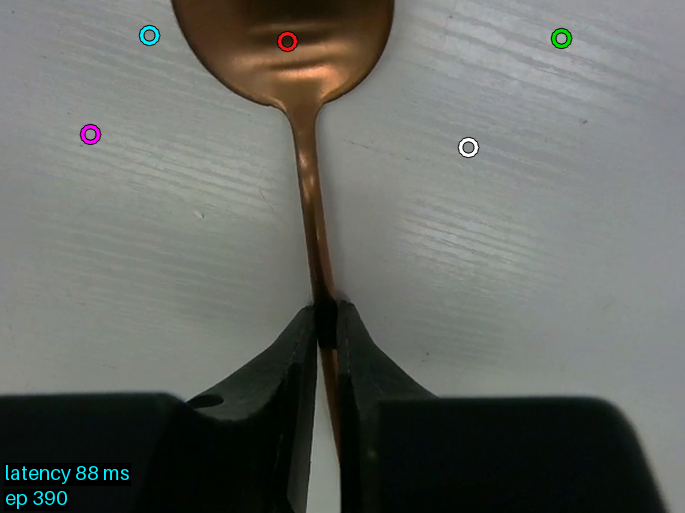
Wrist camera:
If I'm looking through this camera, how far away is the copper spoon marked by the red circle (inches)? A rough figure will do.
4 inches
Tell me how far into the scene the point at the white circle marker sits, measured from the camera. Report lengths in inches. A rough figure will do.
5 inches
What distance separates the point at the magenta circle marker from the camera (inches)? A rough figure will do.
5 inches
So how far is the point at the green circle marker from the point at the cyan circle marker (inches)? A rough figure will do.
4 inches
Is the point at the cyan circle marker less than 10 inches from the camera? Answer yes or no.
yes
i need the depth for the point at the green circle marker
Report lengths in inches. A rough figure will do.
4 inches
